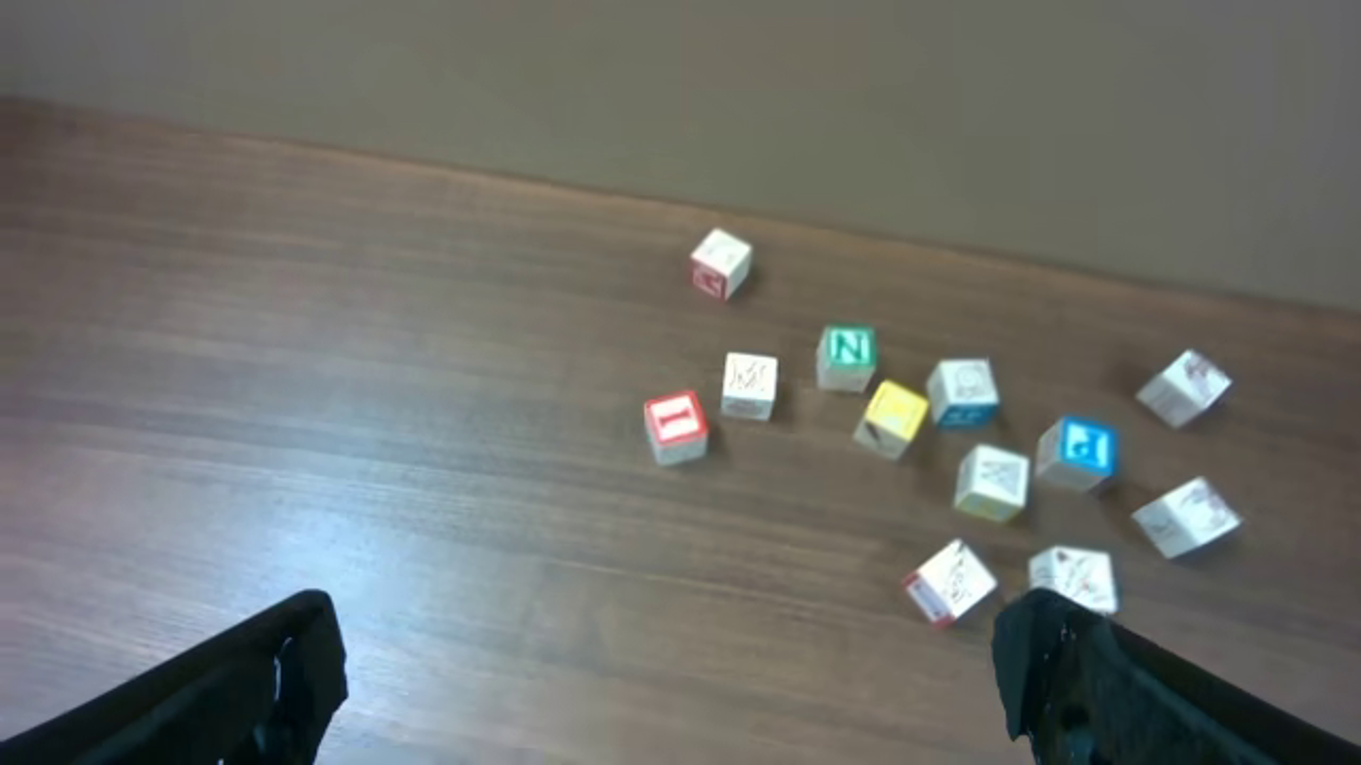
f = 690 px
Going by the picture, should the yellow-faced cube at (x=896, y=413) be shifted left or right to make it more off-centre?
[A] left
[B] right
B
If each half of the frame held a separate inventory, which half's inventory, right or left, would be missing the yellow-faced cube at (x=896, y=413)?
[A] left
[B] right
A
